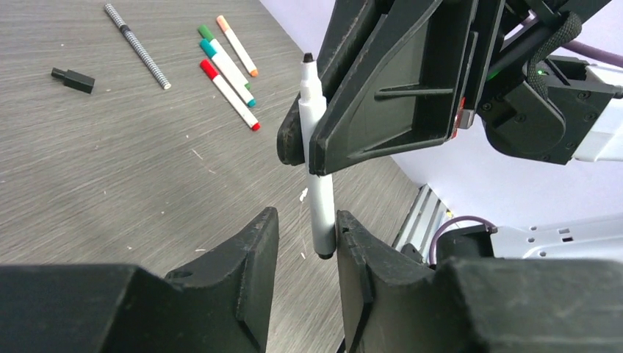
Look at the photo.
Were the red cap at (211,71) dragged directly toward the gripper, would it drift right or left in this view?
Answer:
right
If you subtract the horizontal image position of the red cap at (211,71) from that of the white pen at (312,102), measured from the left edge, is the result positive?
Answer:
yes
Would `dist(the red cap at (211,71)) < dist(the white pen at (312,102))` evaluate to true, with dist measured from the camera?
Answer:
no
